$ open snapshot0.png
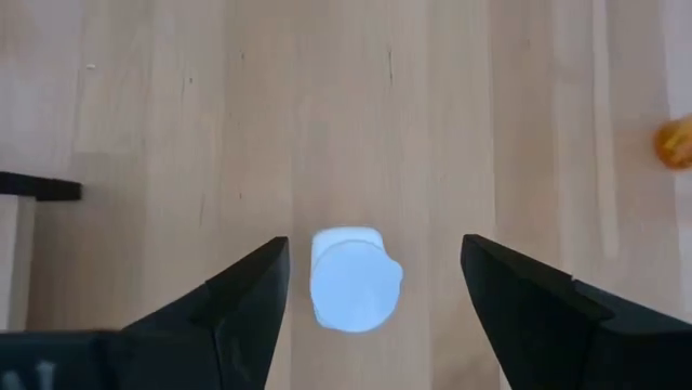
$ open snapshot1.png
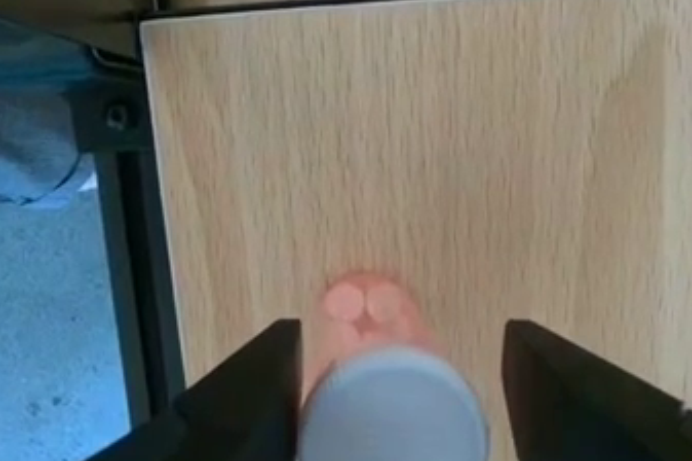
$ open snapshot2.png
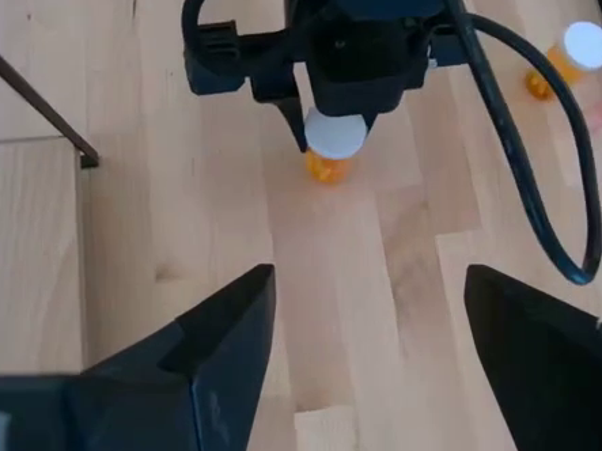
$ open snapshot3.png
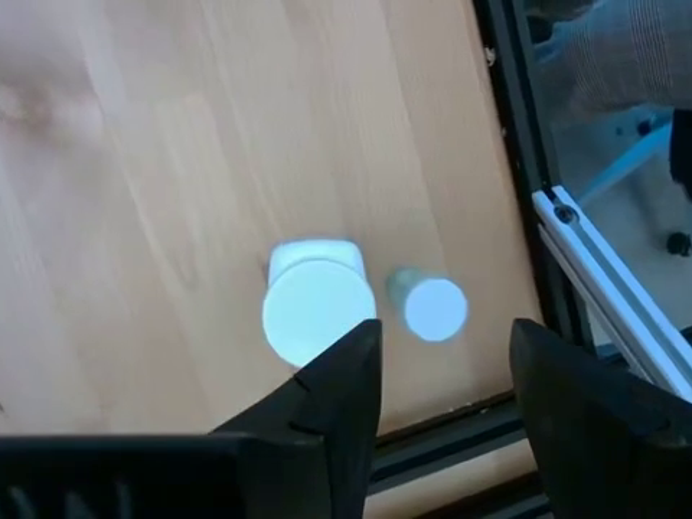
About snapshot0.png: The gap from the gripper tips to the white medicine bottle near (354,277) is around 4.7 cm.
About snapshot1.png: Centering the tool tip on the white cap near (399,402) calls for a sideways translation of 0.4 cm to the left.
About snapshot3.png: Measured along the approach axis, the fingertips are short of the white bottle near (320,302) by 5.0 cm.
